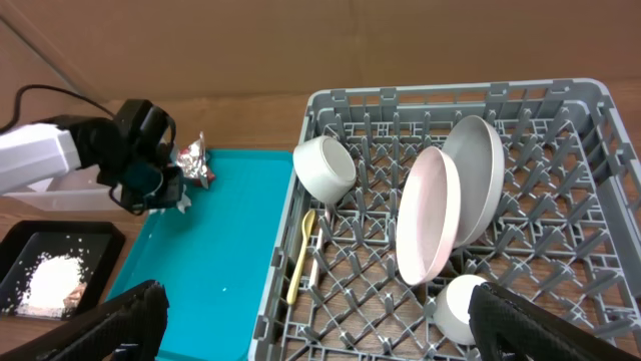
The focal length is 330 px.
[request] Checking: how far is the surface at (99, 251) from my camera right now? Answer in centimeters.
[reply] 65.5 centimeters
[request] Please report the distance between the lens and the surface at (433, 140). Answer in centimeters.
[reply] 61.9 centimeters
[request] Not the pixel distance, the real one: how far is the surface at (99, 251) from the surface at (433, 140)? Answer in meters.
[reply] 0.700 meters
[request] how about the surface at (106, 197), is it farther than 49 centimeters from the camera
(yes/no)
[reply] Yes
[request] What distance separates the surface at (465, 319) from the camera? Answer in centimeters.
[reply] 36.1 centimeters
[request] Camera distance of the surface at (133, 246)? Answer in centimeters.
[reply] 63.0 centimeters
